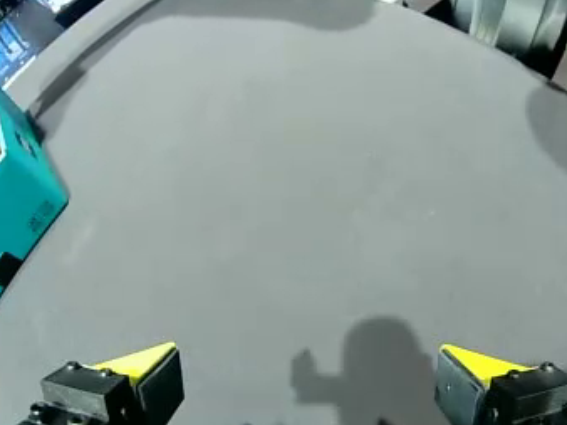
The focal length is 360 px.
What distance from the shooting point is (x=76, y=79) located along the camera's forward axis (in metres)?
0.62

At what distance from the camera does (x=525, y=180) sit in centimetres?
34.6

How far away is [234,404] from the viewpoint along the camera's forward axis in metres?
0.31

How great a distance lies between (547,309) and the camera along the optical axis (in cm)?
28.0

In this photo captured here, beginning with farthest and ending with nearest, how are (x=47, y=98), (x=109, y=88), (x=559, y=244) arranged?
(x=47, y=98), (x=109, y=88), (x=559, y=244)

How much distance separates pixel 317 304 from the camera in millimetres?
338

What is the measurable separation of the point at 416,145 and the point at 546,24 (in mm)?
631

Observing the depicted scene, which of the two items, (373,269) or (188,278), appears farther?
(188,278)

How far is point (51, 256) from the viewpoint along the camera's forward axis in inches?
17.05

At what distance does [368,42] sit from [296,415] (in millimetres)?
504

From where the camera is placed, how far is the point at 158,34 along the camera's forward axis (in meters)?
0.62

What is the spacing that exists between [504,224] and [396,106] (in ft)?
0.66

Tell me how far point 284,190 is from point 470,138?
0.24 meters

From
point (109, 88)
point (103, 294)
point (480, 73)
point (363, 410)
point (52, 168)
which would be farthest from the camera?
point (109, 88)

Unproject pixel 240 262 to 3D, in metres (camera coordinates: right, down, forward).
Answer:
(-0.046, 0.053, 0.373)

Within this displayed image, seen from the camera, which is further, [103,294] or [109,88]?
[109,88]

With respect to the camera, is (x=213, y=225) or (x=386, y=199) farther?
(x=213, y=225)

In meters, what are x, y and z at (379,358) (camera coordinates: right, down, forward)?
(0.088, 0.137, 0.303)

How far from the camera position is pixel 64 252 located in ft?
1.41

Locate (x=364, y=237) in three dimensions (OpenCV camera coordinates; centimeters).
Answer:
(8.3, 2.6, 35.8)

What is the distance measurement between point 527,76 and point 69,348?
739 mm

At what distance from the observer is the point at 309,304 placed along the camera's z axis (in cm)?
34.0

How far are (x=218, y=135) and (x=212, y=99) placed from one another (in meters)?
0.07
